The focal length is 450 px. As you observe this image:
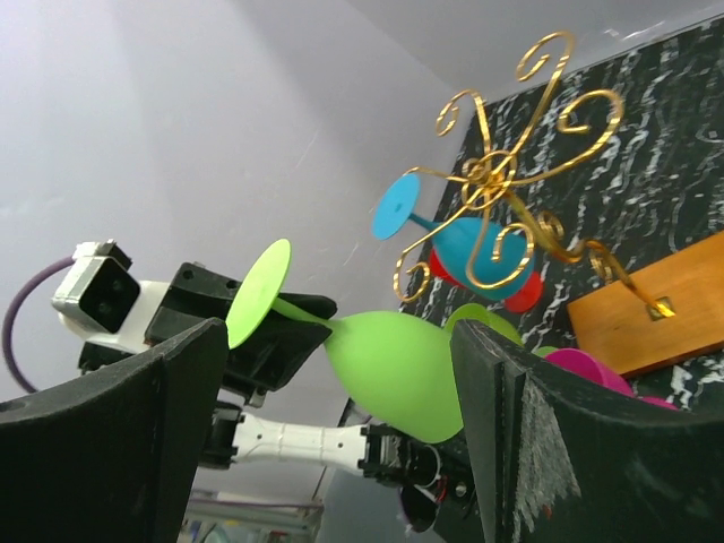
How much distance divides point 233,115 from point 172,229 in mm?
238

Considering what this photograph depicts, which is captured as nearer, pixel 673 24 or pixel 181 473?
pixel 181 473

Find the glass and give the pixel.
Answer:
(396,363)

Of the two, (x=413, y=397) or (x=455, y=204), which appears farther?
(x=455, y=204)

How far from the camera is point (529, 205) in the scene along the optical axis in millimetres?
777

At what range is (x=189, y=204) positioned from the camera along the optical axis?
2.630 ft

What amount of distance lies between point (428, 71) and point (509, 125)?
9.36 inches

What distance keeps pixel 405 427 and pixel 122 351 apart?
214 millimetres

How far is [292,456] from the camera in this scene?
2.117 ft

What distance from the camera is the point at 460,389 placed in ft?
0.445

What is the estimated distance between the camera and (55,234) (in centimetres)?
71.3

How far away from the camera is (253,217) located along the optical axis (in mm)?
856

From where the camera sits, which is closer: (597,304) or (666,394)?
(666,394)

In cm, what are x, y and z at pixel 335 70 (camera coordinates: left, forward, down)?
(5.6, 90.9, -42.1)

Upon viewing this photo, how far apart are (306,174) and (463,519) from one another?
26.22 inches

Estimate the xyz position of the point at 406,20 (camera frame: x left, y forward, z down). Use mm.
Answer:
(-90, 907, -523)

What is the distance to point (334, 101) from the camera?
35.95 inches

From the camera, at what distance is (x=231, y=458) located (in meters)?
0.631
